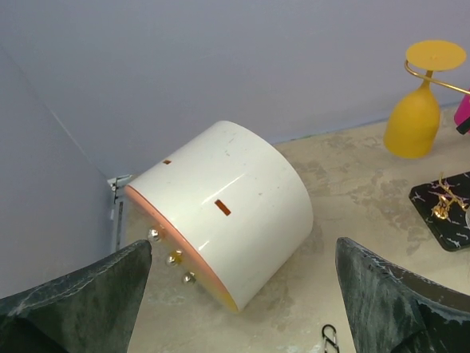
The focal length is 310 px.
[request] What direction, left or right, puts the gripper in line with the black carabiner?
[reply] right
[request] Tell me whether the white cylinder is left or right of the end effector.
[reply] left
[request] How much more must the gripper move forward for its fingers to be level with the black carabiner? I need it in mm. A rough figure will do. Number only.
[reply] 71
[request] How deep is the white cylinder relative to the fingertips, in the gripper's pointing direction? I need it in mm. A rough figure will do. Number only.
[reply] 160
